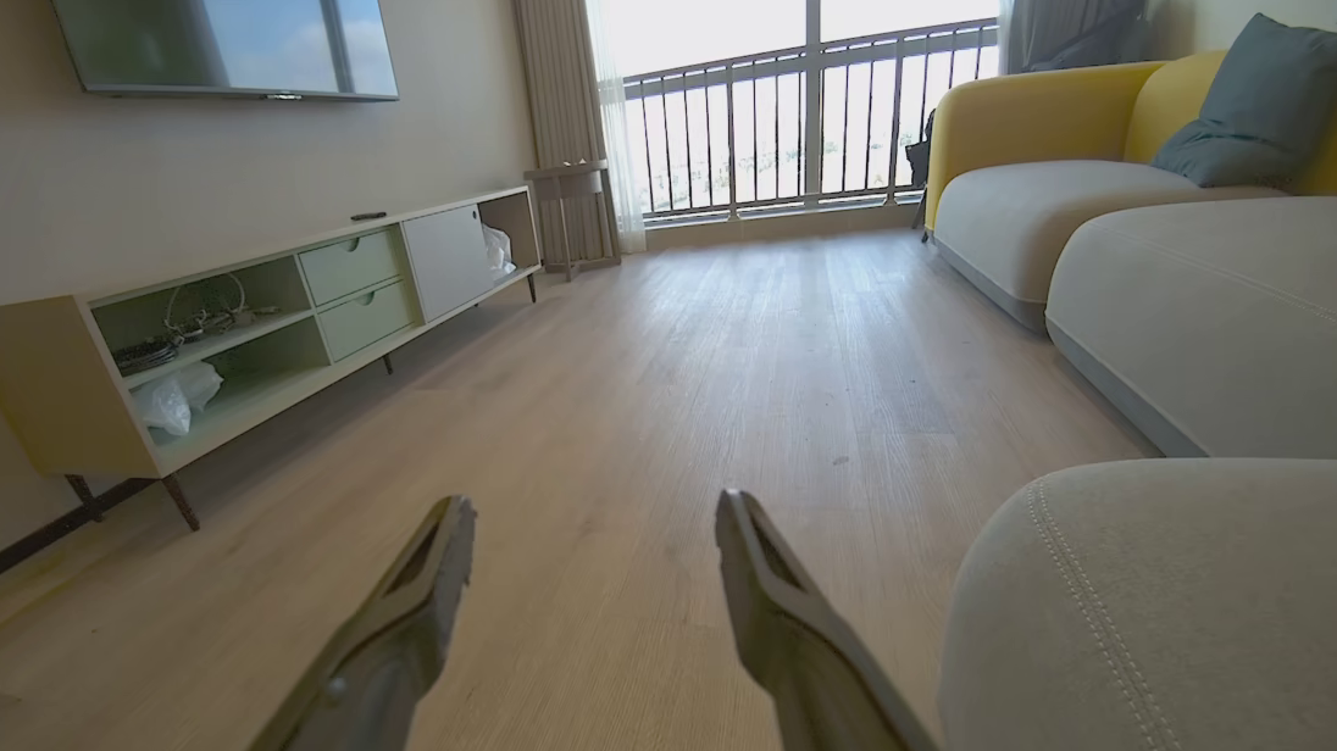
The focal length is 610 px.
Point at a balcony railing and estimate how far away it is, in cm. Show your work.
Pixel: (744, 154)
Endpoints: (807, 46), (831, 202)
Apparent size = sqrt((831 - 807)^2 + (202 - 46)^2) = 158 px
True size: about 78.5 cm
Distance from the camera = focal length * true size / apparent size = 610 * 78.5 / 158 = 303.1 cm
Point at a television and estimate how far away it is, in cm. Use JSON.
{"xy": [170, 34], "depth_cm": 138.8}
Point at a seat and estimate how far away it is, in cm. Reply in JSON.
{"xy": [1015, 209], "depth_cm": 154.1}
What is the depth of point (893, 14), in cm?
282.4
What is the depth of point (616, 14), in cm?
312.9
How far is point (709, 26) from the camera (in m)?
3.06
